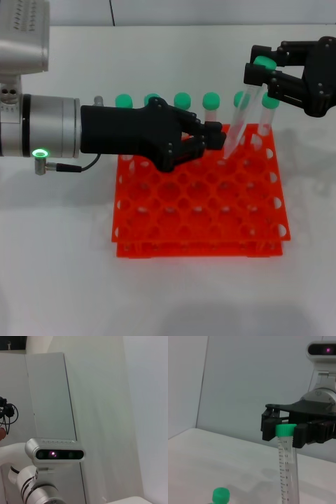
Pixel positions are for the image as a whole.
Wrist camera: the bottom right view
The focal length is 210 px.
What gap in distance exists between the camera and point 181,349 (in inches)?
23.46

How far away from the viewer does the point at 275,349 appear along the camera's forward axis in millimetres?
730

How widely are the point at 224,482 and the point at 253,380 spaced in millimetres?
397

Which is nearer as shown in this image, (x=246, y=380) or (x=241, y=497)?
(x=241, y=497)

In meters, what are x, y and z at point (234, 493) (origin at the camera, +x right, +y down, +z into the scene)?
(-0.038, 0.160, 0.465)

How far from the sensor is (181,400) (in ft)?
2.179

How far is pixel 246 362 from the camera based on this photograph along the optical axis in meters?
0.753

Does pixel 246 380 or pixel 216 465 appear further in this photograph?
pixel 246 380

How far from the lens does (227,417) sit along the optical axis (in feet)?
2.654

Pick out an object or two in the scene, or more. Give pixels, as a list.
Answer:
- cap (285, 429)

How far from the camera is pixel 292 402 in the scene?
0.761 meters

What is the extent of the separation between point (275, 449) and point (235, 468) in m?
0.248

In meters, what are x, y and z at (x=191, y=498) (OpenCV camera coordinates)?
(-0.117, 0.154, 0.415)

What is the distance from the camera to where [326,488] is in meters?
0.577

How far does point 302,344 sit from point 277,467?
1.339ft

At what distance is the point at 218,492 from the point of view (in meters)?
0.260

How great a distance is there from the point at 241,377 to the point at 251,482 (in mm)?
393
